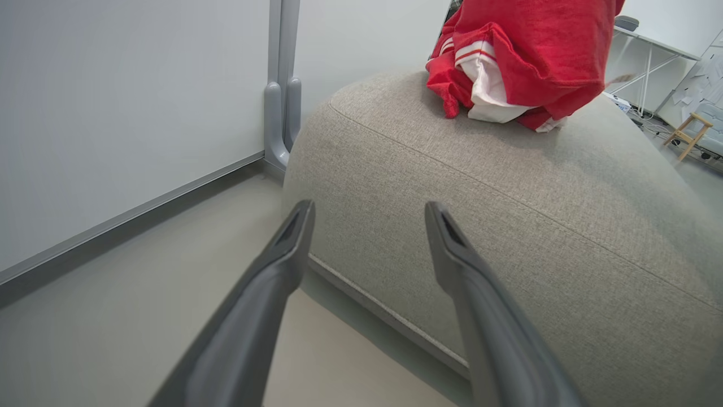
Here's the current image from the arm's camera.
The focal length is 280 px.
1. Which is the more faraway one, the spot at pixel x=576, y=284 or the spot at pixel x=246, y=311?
The spot at pixel x=576, y=284.
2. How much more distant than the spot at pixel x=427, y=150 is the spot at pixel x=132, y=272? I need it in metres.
Roughly 0.138 m.
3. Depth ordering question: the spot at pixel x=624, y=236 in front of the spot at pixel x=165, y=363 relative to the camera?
Yep.
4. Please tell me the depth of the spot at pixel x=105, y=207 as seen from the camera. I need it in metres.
Roughly 0.401 m.
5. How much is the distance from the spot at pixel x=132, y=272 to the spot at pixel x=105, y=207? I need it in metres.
Roughly 0.113 m.
